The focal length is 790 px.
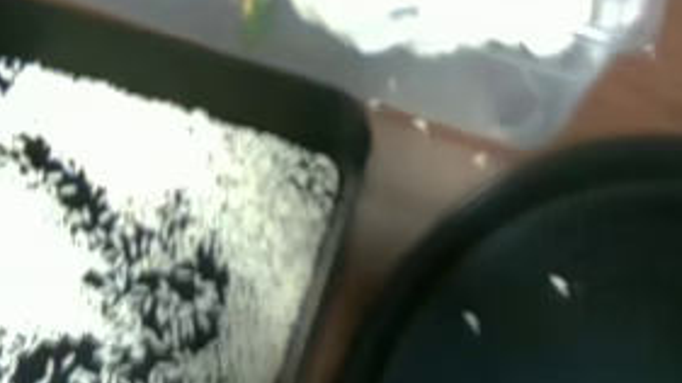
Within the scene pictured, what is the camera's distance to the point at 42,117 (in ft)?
1.172

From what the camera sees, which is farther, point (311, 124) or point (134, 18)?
point (134, 18)

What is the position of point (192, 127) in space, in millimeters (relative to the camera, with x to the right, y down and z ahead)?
(-67, -30, 363)

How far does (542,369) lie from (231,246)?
139 millimetres

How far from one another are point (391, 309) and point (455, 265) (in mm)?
38

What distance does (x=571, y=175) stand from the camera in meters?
0.365

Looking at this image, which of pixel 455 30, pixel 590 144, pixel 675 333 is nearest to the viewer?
pixel 455 30

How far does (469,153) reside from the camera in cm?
37.7

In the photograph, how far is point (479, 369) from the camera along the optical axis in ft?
1.055

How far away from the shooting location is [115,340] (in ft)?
1.026

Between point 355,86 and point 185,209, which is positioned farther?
point 355,86

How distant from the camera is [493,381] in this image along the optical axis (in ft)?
1.050

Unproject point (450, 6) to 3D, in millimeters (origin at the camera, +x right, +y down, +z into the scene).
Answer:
(43, -72, 302)

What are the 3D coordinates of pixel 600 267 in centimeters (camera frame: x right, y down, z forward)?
(11.7, 3.4, 35.1)

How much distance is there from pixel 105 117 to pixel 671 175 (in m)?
0.268

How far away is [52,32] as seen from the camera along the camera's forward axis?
35.8 centimetres

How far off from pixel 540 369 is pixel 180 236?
0.160 metres

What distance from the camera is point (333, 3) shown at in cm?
32.7

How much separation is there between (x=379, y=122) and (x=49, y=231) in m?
0.155

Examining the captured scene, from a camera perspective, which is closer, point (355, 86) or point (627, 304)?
point (627, 304)

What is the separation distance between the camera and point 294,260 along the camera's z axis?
33.7 cm

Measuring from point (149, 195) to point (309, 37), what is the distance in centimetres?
9.9

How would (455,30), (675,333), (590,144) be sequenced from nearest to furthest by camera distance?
(455,30) < (675,333) < (590,144)
